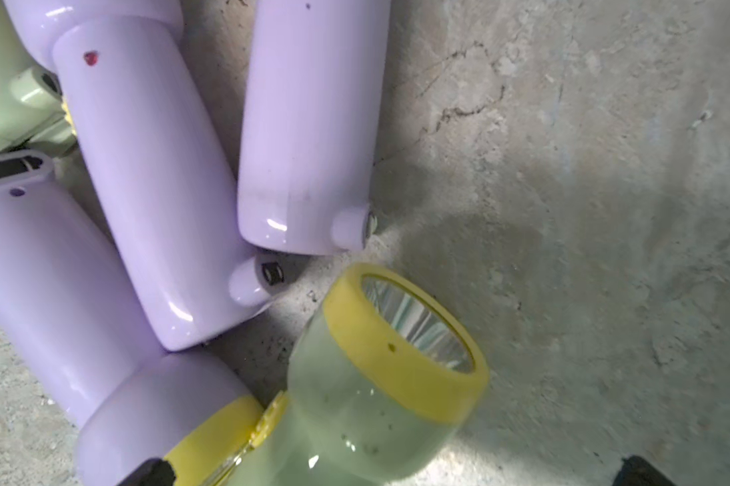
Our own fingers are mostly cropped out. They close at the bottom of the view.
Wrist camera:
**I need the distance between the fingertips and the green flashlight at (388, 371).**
0.9 inches

